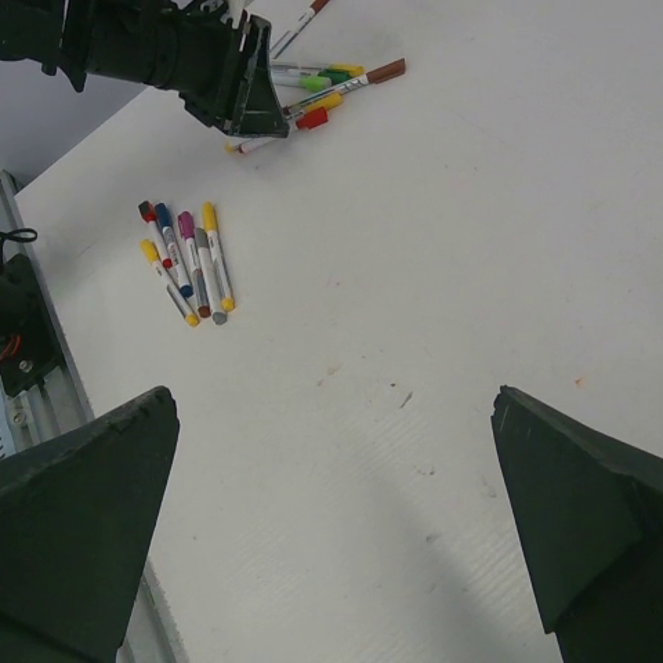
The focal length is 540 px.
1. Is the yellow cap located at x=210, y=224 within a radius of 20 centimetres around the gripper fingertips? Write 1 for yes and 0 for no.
0
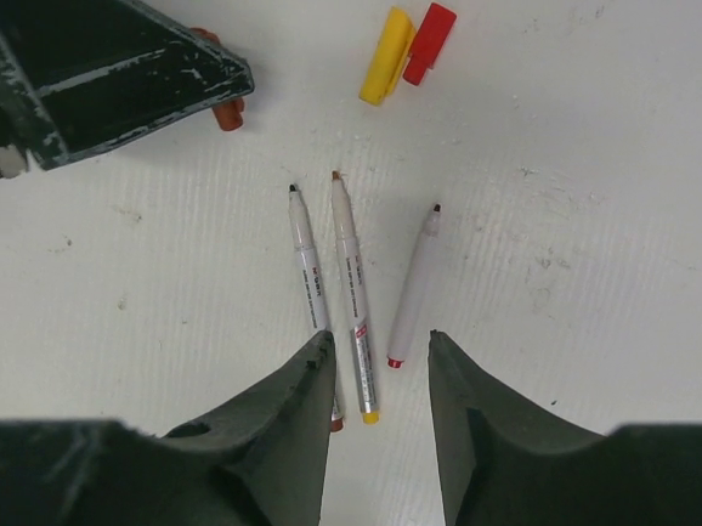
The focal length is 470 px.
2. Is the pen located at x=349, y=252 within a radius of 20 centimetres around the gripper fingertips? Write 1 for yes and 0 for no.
1
